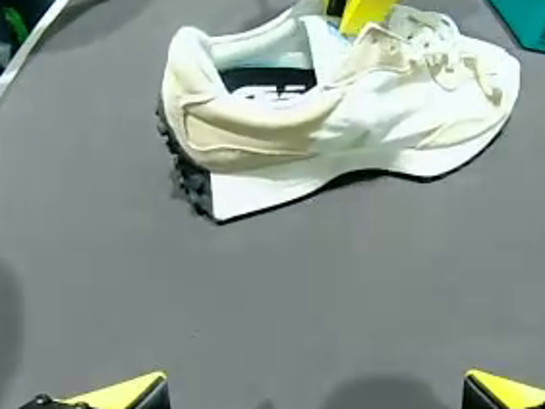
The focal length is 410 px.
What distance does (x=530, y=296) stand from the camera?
232 mm

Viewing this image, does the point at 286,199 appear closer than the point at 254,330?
No

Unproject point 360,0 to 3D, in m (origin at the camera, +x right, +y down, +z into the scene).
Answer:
(0.047, -0.116, 0.208)

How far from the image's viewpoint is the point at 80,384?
0.222 metres

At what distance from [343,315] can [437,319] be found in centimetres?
6.0

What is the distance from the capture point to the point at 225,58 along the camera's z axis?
0.253 meters

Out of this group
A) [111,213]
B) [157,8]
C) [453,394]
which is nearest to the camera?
[453,394]

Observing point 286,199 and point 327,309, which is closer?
point 327,309

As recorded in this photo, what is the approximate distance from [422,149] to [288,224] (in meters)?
0.107

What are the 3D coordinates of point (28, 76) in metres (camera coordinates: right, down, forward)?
(-0.303, -0.161, 0.423)

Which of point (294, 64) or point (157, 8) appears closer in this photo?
point (294, 64)

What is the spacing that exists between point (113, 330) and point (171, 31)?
1.101 ft

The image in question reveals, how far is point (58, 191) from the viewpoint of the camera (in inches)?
12.27

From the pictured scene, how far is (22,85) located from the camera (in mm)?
413

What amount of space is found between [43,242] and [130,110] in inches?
5.62

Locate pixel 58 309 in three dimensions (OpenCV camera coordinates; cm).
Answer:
(-15.1, 7.0, 25.2)

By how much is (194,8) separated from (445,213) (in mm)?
379

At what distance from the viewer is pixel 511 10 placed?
41.0 centimetres

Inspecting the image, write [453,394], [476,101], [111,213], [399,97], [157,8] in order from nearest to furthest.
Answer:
[453,394] → [399,97] → [476,101] → [111,213] → [157,8]

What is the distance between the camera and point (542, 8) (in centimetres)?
34.8

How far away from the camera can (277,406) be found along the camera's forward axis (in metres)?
0.211

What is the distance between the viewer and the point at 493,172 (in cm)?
29.2
